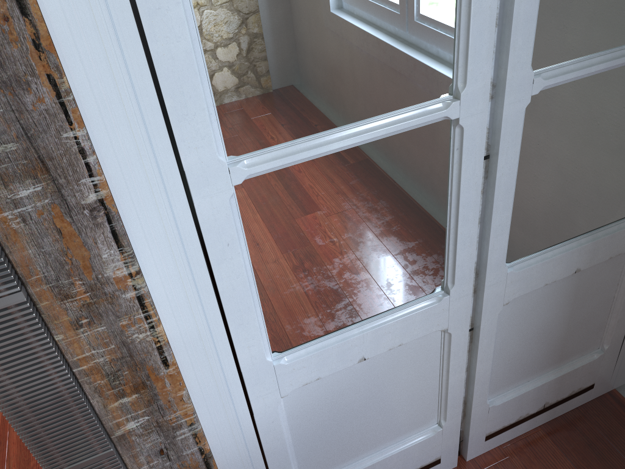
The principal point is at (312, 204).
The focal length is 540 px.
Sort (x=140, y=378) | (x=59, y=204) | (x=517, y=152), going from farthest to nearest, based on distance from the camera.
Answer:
(x=517, y=152) > (x=140, y=378) > (x=59, y=204)

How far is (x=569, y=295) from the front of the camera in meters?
1.37

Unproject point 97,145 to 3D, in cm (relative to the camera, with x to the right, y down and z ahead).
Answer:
(-28, -8, 71)

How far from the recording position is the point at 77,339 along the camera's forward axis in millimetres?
837

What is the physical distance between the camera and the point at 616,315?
1497mm

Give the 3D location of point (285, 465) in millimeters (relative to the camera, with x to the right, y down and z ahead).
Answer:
(-62, 601, 1243)

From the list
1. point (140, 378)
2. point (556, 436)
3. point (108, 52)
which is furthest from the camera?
point (556, 436)

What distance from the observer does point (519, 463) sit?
1.57m

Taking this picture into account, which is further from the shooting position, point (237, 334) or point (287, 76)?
point (237, 334)

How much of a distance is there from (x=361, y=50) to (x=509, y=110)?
32cm

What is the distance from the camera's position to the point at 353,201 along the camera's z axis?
94 cm

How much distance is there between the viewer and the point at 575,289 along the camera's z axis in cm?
137

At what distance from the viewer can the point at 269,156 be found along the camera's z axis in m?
0.82

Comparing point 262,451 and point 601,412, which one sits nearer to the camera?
point 262,451

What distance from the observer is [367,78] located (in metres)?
0.82

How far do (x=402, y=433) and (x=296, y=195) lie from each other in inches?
33.2

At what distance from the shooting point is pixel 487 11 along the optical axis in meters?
0.83

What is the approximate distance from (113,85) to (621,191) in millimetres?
1104

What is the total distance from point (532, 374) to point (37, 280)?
1305 mm

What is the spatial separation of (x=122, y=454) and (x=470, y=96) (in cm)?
90

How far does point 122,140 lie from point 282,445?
81cm

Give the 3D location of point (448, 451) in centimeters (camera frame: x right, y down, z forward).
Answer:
(38, 69, 152)
